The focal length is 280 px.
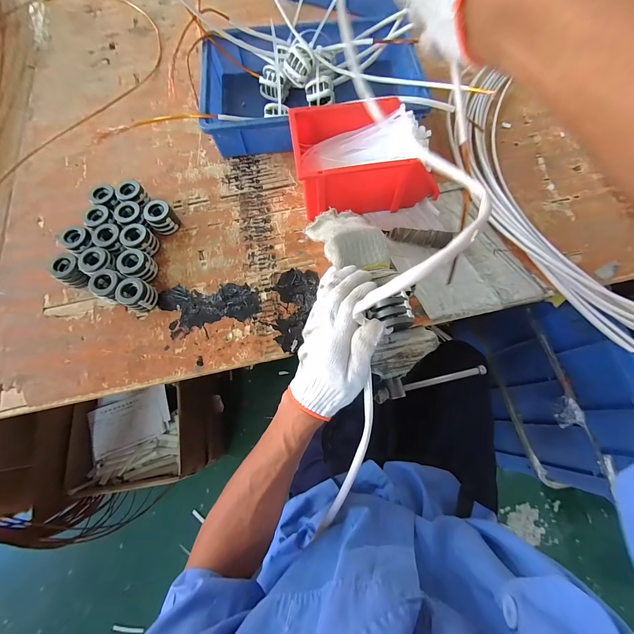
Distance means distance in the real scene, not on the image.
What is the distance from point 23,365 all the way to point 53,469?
1.842 ft

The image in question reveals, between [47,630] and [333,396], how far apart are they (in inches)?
63.82

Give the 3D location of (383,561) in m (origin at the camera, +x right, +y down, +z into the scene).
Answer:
(0.060, 0.220, 0.255)

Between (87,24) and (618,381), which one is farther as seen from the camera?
(87,24)

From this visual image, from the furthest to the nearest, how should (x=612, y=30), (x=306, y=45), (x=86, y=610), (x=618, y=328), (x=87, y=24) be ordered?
(x=86, y=610), (x=87, y=24), (x=306, y=45), (x=618, y=328), (x=612, y=30)

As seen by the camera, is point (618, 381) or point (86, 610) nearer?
point (618, 381)

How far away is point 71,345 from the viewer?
1.582ft

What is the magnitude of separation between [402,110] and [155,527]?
1.671m

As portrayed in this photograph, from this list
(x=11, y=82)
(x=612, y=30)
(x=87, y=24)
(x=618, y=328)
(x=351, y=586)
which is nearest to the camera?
(x=612, y=30)

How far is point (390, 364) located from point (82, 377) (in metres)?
0.487

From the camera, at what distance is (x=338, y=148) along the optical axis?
0.529 metres

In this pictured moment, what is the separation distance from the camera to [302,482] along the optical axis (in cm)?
51.0

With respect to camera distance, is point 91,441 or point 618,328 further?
point 91,441

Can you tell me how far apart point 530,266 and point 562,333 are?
0.329 m

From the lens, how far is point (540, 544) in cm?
106.3

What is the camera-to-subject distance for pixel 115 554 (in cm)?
114.9

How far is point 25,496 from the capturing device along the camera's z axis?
75.9cm

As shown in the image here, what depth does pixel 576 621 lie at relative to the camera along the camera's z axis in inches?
6.95

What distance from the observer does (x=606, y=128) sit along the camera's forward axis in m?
0.151

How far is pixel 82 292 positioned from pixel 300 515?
1.807 ft

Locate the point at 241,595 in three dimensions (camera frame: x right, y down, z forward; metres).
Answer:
(-0.080, 0.295, 0.301)

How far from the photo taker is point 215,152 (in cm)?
62.4

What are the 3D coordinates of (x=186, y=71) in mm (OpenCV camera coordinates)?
(-290, -547, 633)
